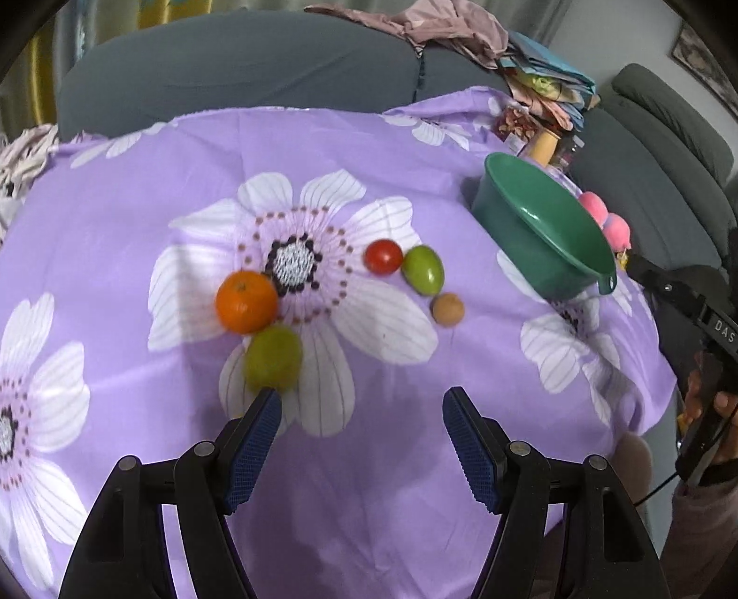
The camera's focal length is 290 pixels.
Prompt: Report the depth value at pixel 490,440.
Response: Roughly 0.074 meters.

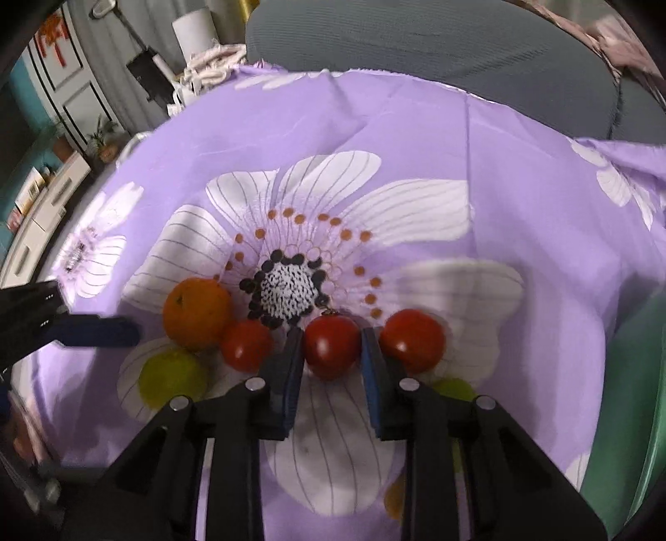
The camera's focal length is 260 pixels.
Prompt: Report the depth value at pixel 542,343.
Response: Roughly 0.091 meters.

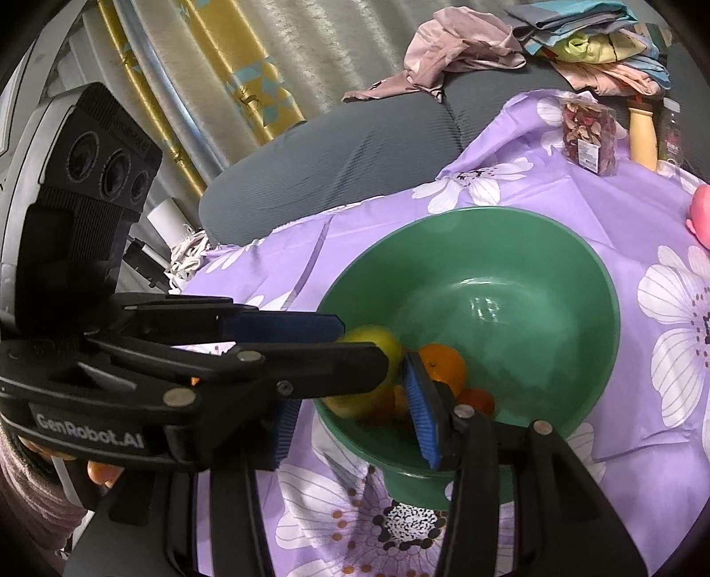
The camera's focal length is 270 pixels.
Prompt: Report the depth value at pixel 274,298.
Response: Roughly 0.378 meters.

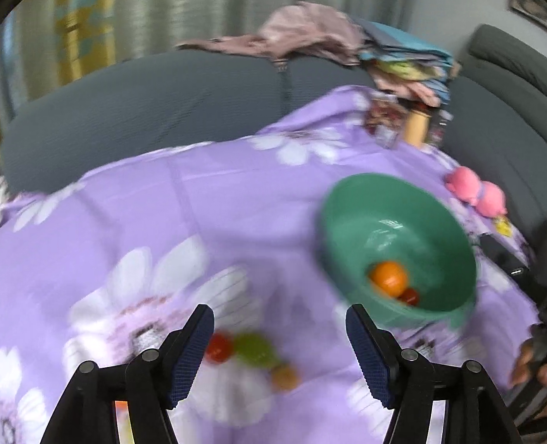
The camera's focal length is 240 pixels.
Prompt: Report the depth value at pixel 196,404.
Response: Roughly 0.163 meters.

